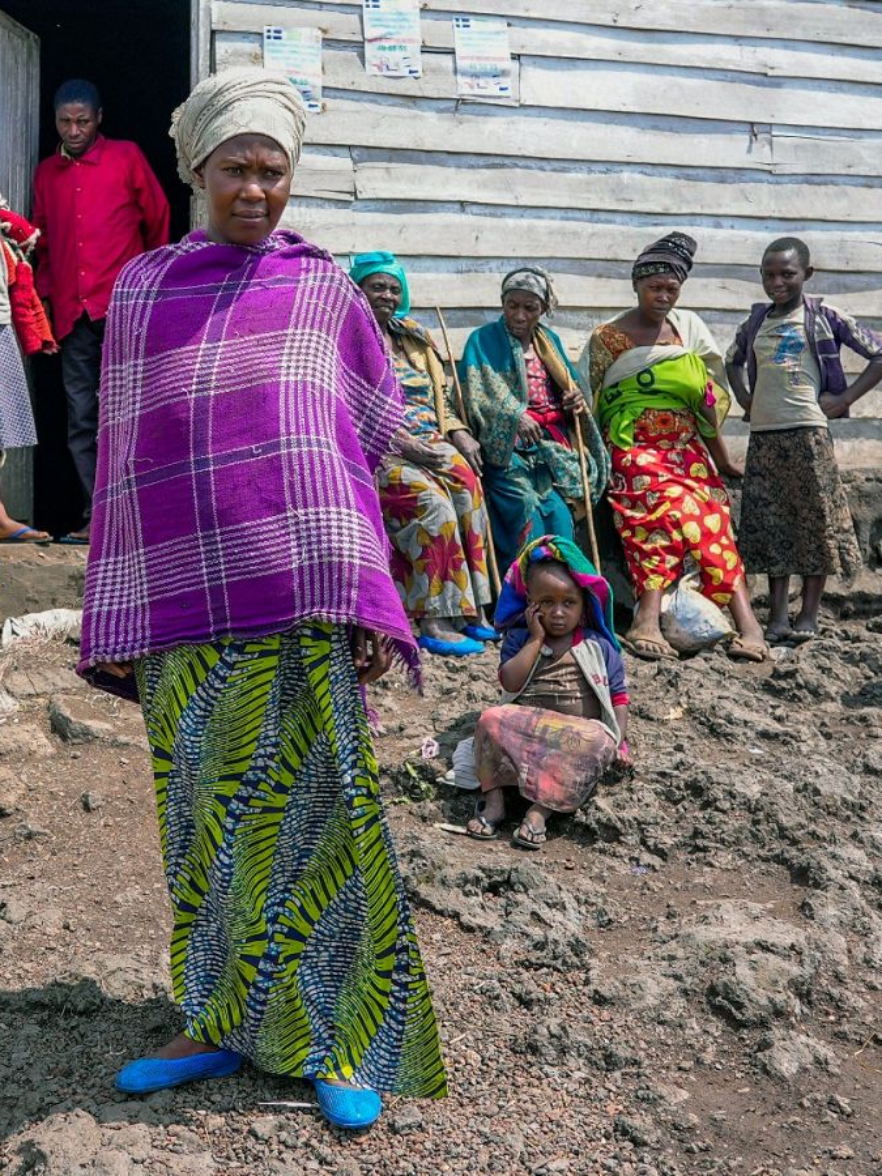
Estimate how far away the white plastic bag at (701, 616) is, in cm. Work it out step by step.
Edges: (667, 590), (714, 646)
Actual size: about 28.8 cm
Size in the image = sqrt((714 - 667)^2 + (646 - 590)^2) = 73 px
Focal length: about 1480 px
Distance = focal length * actual size / size in the image = 1480 * 28.8 / 73 = 583.9 cm
